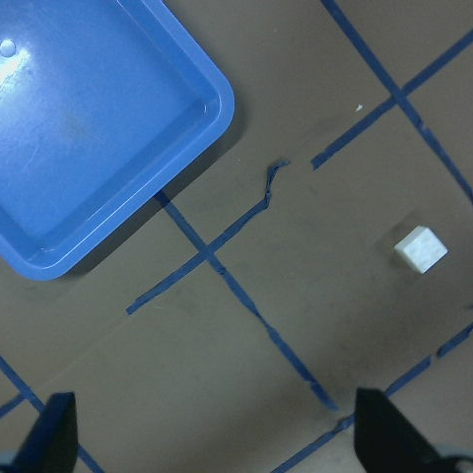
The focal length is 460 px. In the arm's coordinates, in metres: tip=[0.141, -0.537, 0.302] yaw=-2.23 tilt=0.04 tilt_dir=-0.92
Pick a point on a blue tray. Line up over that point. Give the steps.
Blue tray: pixel (49, 113)
Going straight down, the gripper lands at: (189, 271)
Error right in the image: about -0.132 m
Error up in the image: about 0.158 m
Image right, in the arm's axes = (cos(yaw), sin(yaw)) = (cos(-2.23), sin(-2.23)) = (-0.612, -0.790)
Image up, in the arm's axes = (-sin(yaw), cos(yaw)) = (0.790, -0.612)
Move = error right * image right + error up * image up = -0.132 * (-0.612, -0.790) + 0.158 * (0.790, -0.612) = (0.206, 0.008) m
Goal = tip + move = (0.141, -0.537) + (0.206, 0.008) = (0.347, -0.529) m
Length of the move = sqrt(0.206^2 + 0.008^2) = 0.206 m
Lined up already (within 0.02 m)? 0.206 >= 0.02, so no
